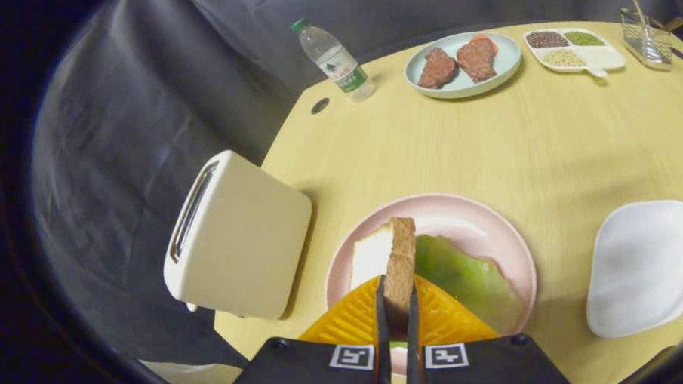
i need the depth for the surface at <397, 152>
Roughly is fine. It's roughly 33 centimeters from the lens.
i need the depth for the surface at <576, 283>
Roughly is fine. It's roughly 12 centimeters from the lens.
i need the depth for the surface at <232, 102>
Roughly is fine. It's roughly 72 centimeters from the lens.
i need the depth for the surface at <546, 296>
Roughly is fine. It's roughly 13 centimeters from the lens.
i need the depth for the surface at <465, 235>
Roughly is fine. It's roughly 20 centimeters from the lens.
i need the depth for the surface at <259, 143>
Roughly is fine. It's roughly 82 centimeters from the lens.
